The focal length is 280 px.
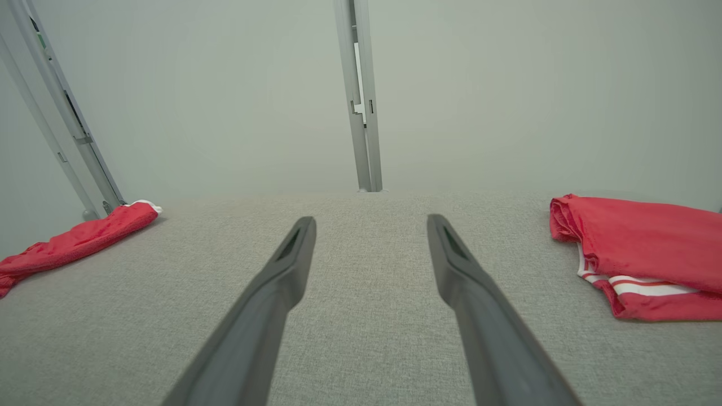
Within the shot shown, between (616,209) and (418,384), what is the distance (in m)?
0.32

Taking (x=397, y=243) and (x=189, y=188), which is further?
(x=189, y=188)

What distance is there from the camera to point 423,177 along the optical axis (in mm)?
812

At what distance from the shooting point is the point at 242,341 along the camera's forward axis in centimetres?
6.1

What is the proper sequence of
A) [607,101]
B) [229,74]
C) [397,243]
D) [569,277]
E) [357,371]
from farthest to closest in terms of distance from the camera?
[229,74]
[607,101]
[397,243]
[569,277]
[357,371]

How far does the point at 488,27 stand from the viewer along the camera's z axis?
2.037 feet

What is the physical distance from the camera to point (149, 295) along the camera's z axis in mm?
321

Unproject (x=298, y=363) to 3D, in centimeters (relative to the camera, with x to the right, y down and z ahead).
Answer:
(-5.2, 13.4, 22.8)

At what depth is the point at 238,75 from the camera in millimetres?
800

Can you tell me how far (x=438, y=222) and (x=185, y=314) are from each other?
30.3cm

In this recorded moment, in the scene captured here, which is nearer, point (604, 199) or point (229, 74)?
point (604, 199)

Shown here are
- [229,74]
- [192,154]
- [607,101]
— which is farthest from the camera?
[192,154]

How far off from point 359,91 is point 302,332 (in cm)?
65.6

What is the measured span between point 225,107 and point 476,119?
2.398 ft

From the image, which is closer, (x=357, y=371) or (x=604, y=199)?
(x=357, y=371)

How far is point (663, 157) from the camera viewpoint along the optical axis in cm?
65.7

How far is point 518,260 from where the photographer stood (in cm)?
30.3

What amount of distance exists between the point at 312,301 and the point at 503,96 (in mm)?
665

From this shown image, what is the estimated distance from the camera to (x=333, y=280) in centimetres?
30.5

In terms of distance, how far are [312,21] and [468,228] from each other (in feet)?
2.14

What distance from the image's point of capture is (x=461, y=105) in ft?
2.31

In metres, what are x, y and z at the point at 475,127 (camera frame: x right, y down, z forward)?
(0.297, -0.192, 0.721)

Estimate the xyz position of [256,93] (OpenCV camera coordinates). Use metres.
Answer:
(-0.306, -0.318, 0.813)
